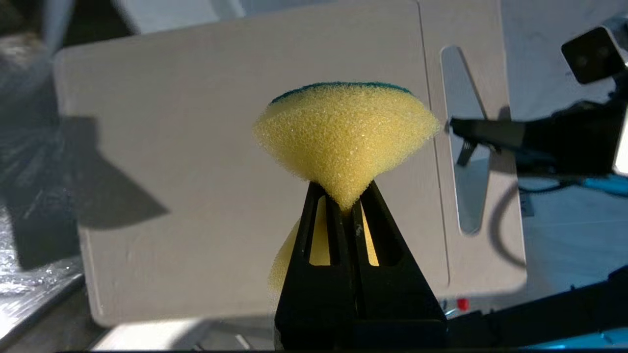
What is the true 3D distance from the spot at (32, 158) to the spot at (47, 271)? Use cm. The real-world distance between the spot at (32, 158) and the spot at (47, 271) is approximately 18.2 cm.
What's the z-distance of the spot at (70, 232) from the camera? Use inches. From the viewpoint of this photo, the spot at (70, 232) is 20.9 in away.
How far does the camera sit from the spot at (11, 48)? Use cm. The camera sees the spot at (11, 48) at a depth of 50.5 cm.
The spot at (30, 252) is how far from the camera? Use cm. The spot at (30, 252) lies at roughly 49.1 cm from the camera.
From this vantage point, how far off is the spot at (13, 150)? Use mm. Seen from the camera, the spot at (13, 150) lies at a depth of 485 mm.
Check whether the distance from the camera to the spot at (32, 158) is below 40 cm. No.
